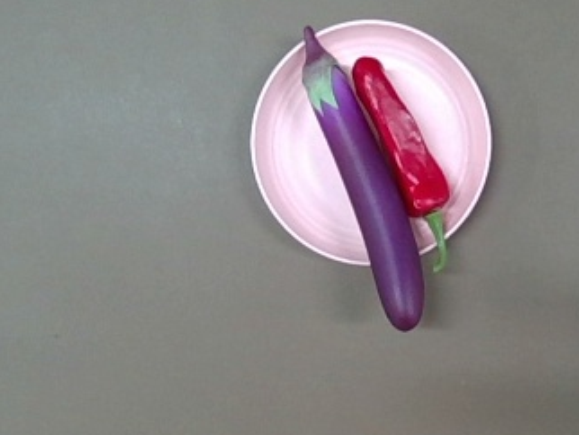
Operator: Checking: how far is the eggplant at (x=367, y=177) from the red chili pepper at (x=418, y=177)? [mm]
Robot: 41
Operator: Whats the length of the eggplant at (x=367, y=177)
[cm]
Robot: 24.5
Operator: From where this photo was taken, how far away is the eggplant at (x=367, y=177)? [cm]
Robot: 54.4
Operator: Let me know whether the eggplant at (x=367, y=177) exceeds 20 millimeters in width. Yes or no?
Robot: yes
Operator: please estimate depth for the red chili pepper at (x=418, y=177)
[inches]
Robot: 21.8
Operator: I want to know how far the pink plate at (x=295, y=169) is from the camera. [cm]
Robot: 59.7
